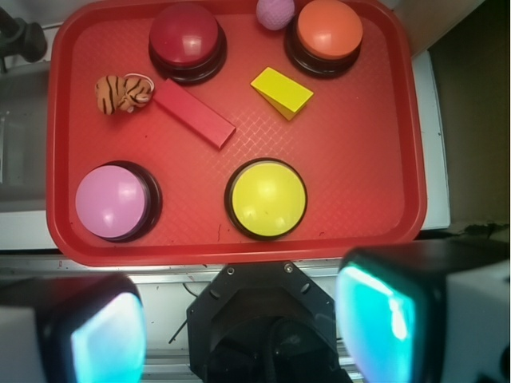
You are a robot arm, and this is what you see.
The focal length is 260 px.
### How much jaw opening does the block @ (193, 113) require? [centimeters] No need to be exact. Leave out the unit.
3

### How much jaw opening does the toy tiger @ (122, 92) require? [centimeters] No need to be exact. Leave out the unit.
4

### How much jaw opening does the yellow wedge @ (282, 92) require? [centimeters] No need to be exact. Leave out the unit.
3

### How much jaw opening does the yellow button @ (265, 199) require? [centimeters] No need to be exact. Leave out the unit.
8

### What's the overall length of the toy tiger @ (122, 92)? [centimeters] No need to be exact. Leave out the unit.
6

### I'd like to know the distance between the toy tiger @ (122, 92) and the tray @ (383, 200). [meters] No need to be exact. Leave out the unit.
0.30

